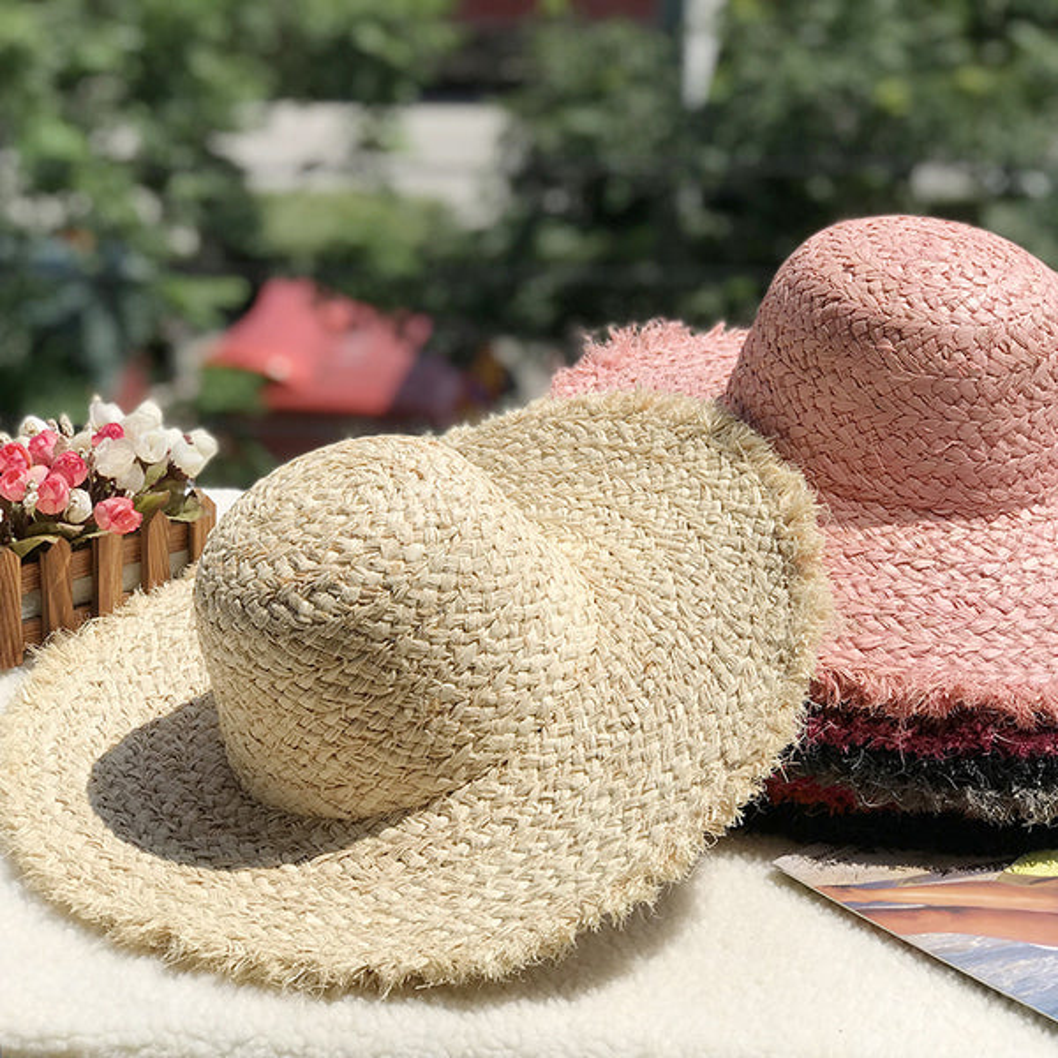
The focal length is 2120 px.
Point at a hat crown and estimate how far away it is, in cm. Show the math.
Position in the image: (383, 628)
Edge pixels: (217, 706), (552, 547)
Apparent size = √((552 - 217)² + (706 - 547)²) = 371 px
Real size ≈ 17.0 cm
Depth = focal length · real size / apparent size = 2120 · 17.0 / 371 = 97.1 cm
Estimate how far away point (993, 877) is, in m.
1.021
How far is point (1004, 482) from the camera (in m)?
1.060
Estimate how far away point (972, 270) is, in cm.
104.7
